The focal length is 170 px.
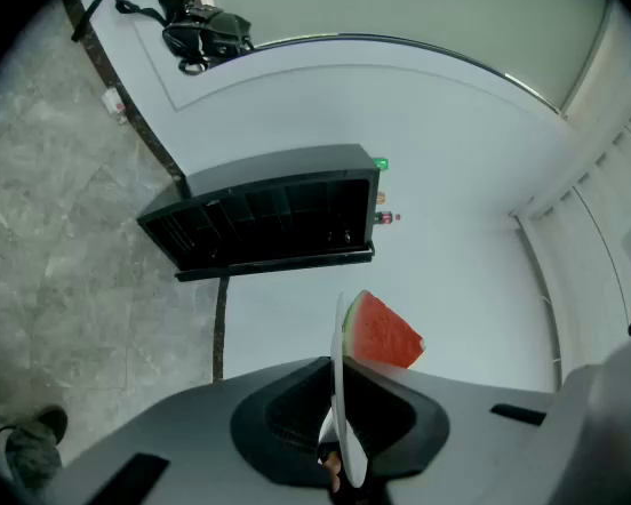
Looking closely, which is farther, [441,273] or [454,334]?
[441,273]

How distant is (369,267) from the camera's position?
1126 millimetres

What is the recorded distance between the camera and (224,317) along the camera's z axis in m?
1.153

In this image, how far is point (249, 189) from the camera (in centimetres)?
58.3

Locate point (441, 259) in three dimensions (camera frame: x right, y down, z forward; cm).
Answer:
(90.7, 3.8, 105.6)

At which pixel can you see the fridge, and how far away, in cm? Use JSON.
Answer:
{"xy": [273, 222], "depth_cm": 100.5}

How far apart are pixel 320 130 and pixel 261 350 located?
126.6 centimetres

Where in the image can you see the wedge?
(382, 333)

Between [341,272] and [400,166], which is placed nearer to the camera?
[400,166]

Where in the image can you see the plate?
(354, 461)

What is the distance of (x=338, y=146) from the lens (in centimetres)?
75.1

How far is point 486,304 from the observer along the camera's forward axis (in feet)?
2.773

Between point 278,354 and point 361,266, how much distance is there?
0.792 m

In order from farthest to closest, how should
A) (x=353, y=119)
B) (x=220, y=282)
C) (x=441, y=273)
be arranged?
(x=220, y=282), (x=441, y=273), (x=353, y=119)

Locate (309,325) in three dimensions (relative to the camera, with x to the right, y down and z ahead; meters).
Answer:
(-0.046, 0.451, 1.022)

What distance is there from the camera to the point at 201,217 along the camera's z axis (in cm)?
88.8

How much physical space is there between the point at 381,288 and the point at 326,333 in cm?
45.1

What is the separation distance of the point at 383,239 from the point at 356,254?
0.536 m

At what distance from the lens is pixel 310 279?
1.162m

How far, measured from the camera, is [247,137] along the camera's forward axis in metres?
0.738
